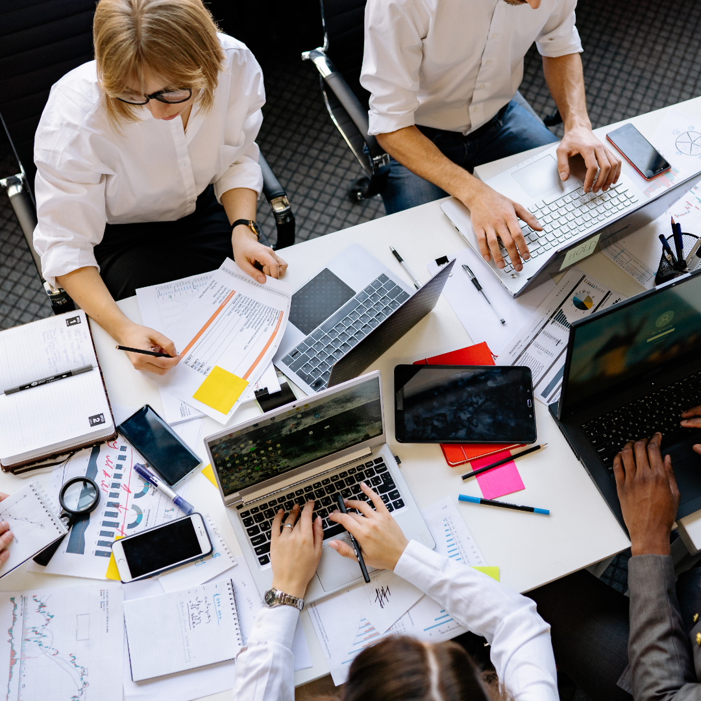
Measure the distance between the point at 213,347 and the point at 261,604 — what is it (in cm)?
54

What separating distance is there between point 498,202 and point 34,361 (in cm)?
110

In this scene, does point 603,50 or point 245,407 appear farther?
point 603,50

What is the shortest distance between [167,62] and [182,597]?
3.25ft

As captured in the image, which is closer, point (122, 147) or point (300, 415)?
point (300, 415)

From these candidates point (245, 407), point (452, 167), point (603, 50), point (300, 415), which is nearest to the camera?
point (300, 415)

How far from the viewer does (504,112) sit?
188 centimetres

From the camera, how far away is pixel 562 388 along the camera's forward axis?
121 centimetres

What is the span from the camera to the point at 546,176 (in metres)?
1.54

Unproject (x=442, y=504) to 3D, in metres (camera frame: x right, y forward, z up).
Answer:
(0.18, 1.23, -0.31)

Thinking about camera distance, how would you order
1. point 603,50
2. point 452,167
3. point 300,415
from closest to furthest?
point 300,415 → point 452,167 → point 603,50

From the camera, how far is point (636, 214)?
1360 millimetres

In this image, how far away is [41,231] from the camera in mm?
1358

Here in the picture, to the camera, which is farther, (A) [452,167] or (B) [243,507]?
(A) [452,167]

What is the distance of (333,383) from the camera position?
1.21 metres

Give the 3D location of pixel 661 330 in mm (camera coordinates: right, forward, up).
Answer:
(607, 1201, 39)

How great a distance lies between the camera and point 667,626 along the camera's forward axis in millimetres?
1147

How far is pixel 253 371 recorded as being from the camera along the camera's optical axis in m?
1.32

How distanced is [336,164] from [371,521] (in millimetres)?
1735

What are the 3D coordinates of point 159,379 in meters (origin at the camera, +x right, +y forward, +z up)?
(-0.41, 1.32, -0.06)

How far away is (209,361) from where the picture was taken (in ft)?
4.38

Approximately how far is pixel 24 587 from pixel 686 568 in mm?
1474

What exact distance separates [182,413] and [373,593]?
0.53 meters
